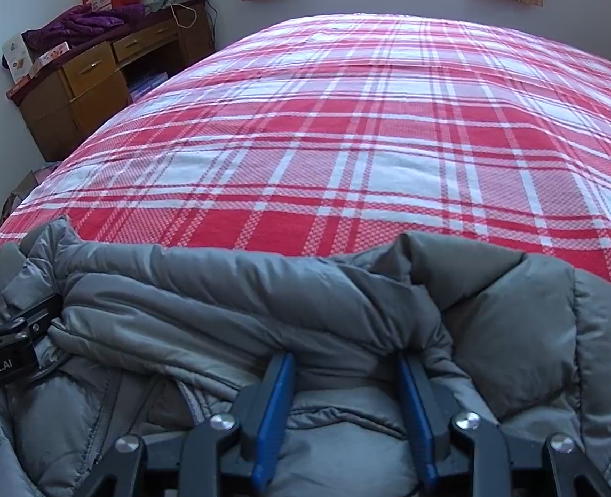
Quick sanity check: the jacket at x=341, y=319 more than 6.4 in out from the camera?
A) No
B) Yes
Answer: A)
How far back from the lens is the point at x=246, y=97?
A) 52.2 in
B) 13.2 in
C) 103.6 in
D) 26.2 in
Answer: B)
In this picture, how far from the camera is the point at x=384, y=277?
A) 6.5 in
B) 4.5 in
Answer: B)
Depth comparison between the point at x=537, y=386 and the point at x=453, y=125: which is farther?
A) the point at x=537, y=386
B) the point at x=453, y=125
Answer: B)
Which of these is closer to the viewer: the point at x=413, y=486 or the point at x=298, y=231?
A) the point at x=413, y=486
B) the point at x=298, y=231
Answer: A)
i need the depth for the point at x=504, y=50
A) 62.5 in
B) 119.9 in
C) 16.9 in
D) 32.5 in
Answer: C)
